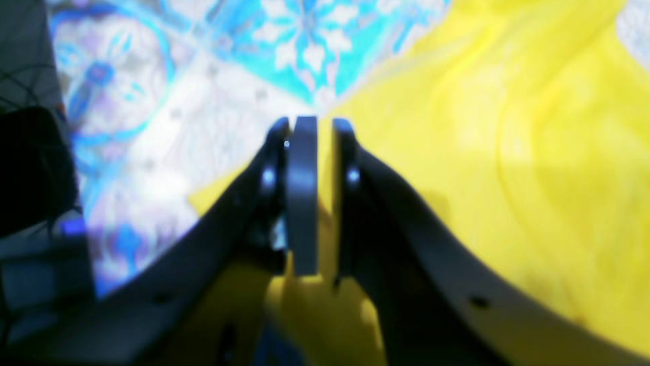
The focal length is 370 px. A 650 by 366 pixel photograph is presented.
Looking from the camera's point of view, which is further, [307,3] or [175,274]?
[307,3]

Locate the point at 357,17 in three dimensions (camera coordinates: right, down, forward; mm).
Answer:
(20, -99, 218)

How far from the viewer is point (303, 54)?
216mm

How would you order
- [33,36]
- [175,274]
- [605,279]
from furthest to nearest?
1. [33,36]
2. [605,279]
3. [175,274]

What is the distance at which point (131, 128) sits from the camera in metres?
0.210

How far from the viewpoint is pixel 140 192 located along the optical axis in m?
0.209

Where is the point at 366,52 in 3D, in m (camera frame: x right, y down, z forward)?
(0.025, -0.078, 0.218)

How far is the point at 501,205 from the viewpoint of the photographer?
7.88 inches

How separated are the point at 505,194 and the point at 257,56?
0.159 m

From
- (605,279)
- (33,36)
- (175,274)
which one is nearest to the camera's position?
(175,274)

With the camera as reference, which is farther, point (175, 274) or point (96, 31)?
point (96, 31)

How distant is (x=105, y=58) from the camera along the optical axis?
212 mm

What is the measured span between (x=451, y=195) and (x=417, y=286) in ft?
0.470

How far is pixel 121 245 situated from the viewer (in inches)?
8.15

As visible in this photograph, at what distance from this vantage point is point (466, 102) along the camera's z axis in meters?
0.204

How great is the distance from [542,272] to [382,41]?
6.08 inches

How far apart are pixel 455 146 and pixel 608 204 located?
0.088 metres

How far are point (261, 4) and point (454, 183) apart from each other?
0.153 metres

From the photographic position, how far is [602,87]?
0.714ft

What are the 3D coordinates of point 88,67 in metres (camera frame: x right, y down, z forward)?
(-0.140, -0.068, 0.211)

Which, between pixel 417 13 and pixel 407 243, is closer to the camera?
pixel 407 243

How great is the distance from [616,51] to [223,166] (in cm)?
24.6

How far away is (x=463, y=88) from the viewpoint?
0.669ft
